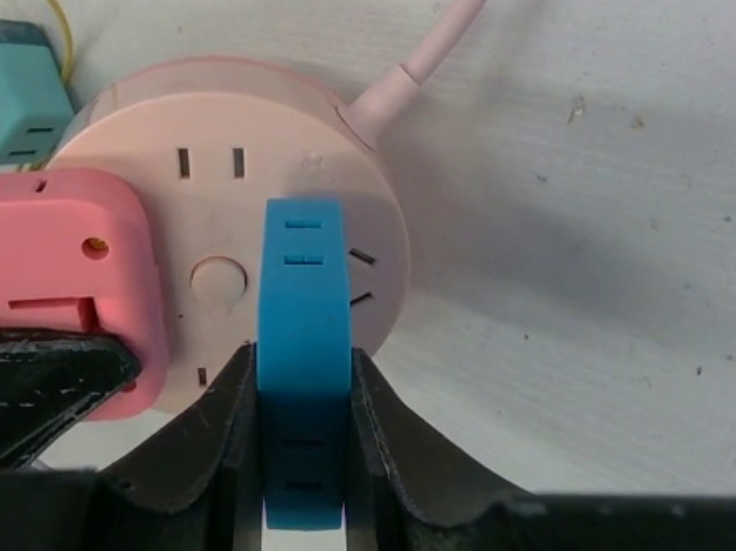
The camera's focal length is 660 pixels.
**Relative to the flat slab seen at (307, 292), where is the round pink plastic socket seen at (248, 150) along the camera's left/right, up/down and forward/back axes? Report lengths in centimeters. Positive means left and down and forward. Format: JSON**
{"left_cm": 1.4, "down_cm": -3.2, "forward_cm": 3.0}

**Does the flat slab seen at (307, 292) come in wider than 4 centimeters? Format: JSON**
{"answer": false}

